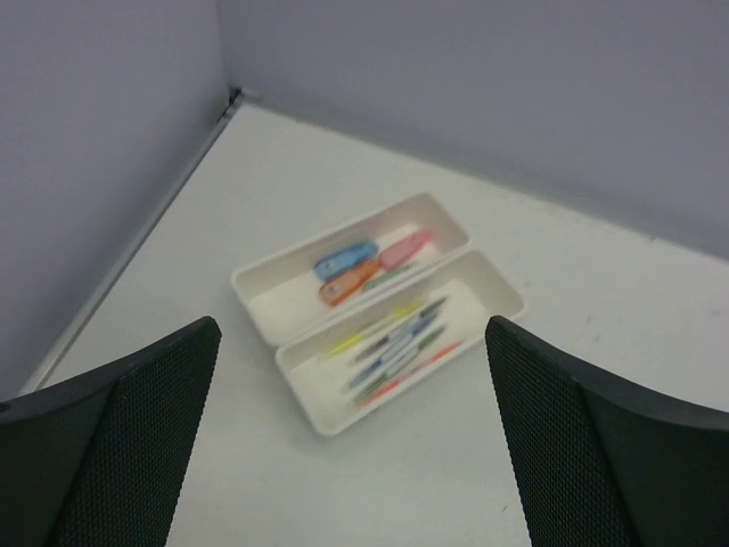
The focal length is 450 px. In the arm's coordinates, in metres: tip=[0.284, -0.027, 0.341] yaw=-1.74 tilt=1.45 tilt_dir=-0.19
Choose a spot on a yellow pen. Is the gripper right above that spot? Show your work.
Yellow pen: at (411, 307)
Spot straight below the gripper: (306, 501)
Gap right in the image ~ 0.107 m
Gap up in the image ~ 0.208 m
Image right, in the arm's axes = (cos(yaw), sin(yaw)) = (cos(-1.74), sin(-1.74)) = (-0.168, -0.986)
Image up, in the arm's axes = (-sin(yaw), cos(yaw)) = (0.986, -0.168)
Move = gap right * image right + gap up * image up = 0.107 * (-0.168, -0.986) + 0.208 * (0.986, -0.168) = (0.187, -0.140) m
Goal = tip + move = (0.284, -0.027) + (0.187, -0.140) = (0.471, -0.167) m
Length of the move = sqrt(0.187**2 + (-0.140)**2) = 0.234 m
Lined up (within 0.02 m)? 0.234 >= 0.02, so no
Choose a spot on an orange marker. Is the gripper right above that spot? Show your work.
Orange marker: at (345, 284)
Spot straight below the gripper: (306, 501)
Gap right in the image ~ 0.027 m
Gap up in the image ~ 0.227 m
Image right, in the arm's axes = (cos(yaw), sin(yaw)) = (cos(-1.74), sin(-1.74)) = (-0.168, -0.986)
Image up, in the arm's axes = (-sin(yaw), cos(yaw)) = (0.986, -0.168)
Move = gap right * image right + gap up * image up = 0.027 * (-0.168, -0.986) + 0.227 * (0.986, -0.168) = (0.219, -0.065) m
Goal = tip + move = (0.284, -0.027) + (0.219, -0.065) = (0.503, -0.092) m
Length of the move = sqrt(0.219**2 + (-0.065)**2) = 0.228 m
Lined up (within 0.02 m)? 0.228 >= 0.02, so no
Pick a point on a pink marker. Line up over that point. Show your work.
Pink marker: at (399, 253)
Spot straight below the gripper: (306, 501)
Gap right in the image ~ 0.092 m
Gap up in the image ~ 0.279 m
Image right, in the arm's axes = (cos(yaw), sin(yaw)) = (cos(-1.74), sin(-1.74)) = (-0.168, -0.986)
Image up, in the arm's axes = (-sin(yaw), cos(yaw)) = (0.986, -0.168)
Move = gap right * image right + gap up * image up = 0.092 * (-0.168, -0.986) + 0.279 * (0.986, -0.168) = (0.260, -0.138) m
Goal = tip + move = (0.284, -0.027) + (0.260, -0.138) = (0.544, -0.165) m
Length of the move = sqrt(0.260**2 + (-0.138)**2) = 0.294 m
Lined up to begin with (within 0.02 m)? 0.294 >= 0.02, so no
